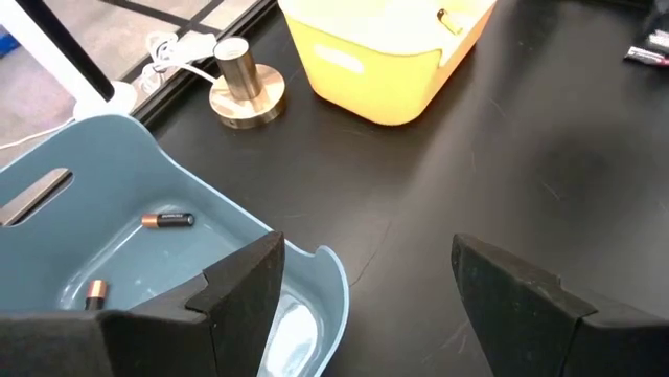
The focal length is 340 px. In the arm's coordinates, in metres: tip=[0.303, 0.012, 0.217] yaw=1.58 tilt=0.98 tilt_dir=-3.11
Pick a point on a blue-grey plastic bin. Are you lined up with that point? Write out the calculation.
Blue-grey plastic bin: pixel (157, 251)
Going straight down, the gripper lands at: (361, 369)
Offset right in the image ≈ -0.210 m
Offset up in the image ≈ 0.111 m
Image right, in the arm's axes = (cos(yaw), sin(yaw)) = (cos(1.58), sin(1.58)) = (-0.009, 1.000)
Image up, in the arm's axes = (-sin(yaw), cos(yaw)) = (-1.000, -0.009)
Move = offset right × image right + offset up × image up = -0.210 × (-0.009, 1.000) + 0.111 × (-1.000, -0.009) = (-0.109, -0.211) m
New position = tip + move = (0.303, 0.012) + (-0.109, -0.211) = (0.194, -0.199) m
Distance to move = √((-0.109)² + (-0.211)²) = 0.237 m
Lined up (within 0.02 m)? 0.237 ≥ 0.02, so no
